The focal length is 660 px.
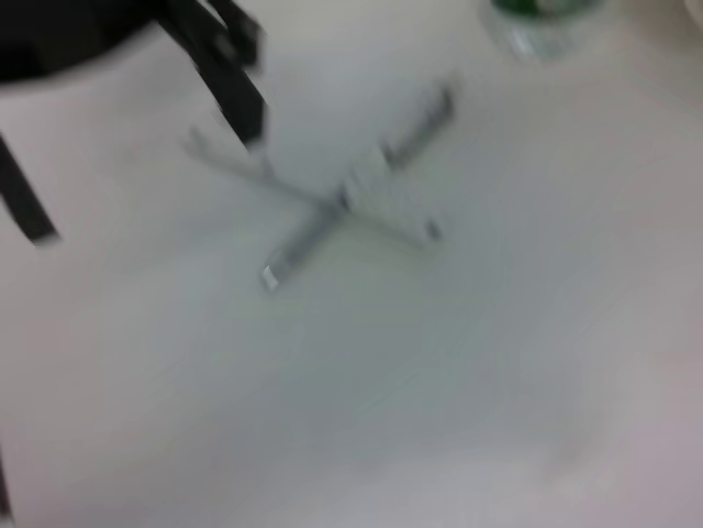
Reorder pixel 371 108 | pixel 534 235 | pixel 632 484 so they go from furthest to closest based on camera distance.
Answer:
pixel 371 108
pixel 534 235
pixel 632 484

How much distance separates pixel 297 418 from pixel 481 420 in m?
0.076

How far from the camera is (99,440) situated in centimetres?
29.0

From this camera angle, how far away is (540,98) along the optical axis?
327 millimetres

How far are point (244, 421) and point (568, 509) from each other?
133 mm

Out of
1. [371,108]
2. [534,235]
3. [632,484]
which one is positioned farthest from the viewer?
[371,108]

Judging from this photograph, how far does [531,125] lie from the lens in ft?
1.054

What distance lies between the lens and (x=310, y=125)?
34.4 cm

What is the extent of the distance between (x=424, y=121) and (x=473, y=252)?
7.7cm

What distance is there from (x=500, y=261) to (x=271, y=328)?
10.6 cm

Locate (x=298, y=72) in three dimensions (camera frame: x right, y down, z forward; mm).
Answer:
(-33, -105, 361)

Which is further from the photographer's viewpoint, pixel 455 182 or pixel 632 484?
pixel 455 182

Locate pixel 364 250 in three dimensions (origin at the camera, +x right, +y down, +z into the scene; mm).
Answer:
(2, -7, 308)

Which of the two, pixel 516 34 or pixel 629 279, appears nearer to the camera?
pixel 629 279

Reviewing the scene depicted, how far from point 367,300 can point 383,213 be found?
45mm

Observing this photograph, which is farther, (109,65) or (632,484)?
(109,65)

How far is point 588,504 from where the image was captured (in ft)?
0.817

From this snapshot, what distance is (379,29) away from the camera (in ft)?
1.197

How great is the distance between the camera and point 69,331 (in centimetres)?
31.5

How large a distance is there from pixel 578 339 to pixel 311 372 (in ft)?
0.368

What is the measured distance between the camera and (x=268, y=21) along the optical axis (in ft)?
1.252

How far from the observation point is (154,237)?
0.330 m

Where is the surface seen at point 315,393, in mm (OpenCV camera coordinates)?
(-18, 54, 283)
